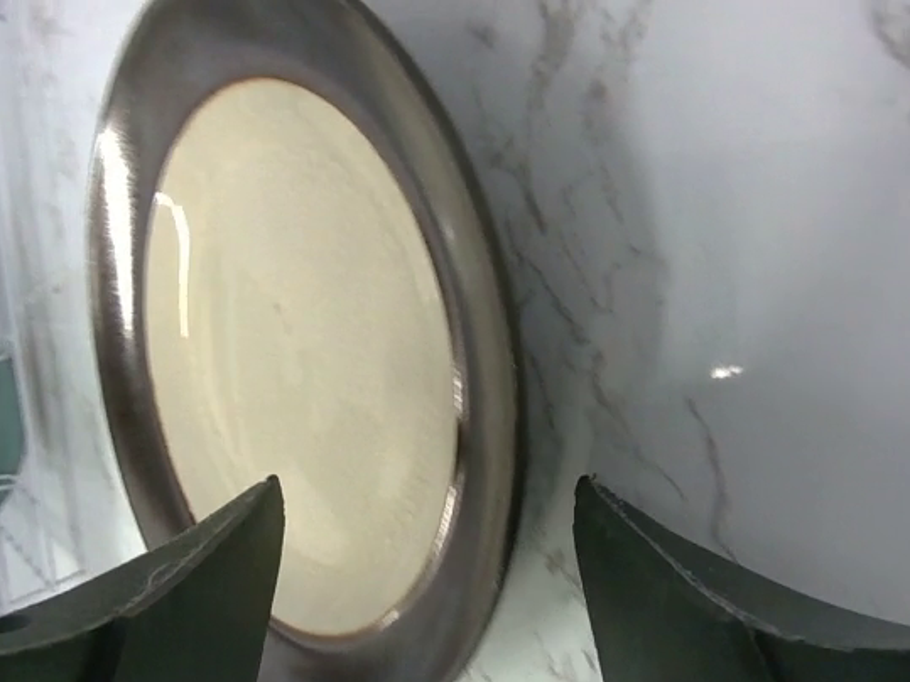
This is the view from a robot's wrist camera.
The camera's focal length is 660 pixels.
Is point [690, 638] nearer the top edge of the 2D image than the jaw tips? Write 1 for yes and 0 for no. 0.
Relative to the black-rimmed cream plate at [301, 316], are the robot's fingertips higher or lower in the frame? Lower.
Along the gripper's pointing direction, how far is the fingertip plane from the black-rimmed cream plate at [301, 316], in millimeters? About 71 millimeters.
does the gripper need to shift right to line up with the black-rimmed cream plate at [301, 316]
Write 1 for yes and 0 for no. 0
